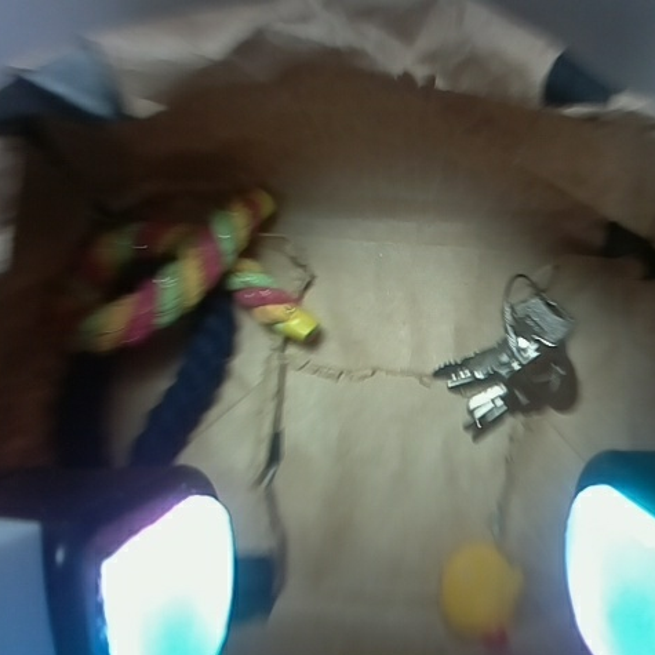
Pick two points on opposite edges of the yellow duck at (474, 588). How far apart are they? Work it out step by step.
Real size ≈ 3.0 cm
Edge pixels: (440, 580), (516, 599)
Apparent size = √((516 − 440)² + (599 − 580)²) = 78 px
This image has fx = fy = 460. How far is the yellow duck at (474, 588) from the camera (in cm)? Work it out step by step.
Depth = focal length × real size / apparent size = 460 × 3.0 / 78 = 17.7 cm
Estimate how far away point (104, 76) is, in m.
0.11
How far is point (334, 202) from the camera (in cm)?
21.0
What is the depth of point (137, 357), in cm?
19.4
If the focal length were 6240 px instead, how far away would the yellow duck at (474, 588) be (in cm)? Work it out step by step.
Depth = focal length × real size / apparent size = 6240 × 3.0 / 78 = 240.0 cm
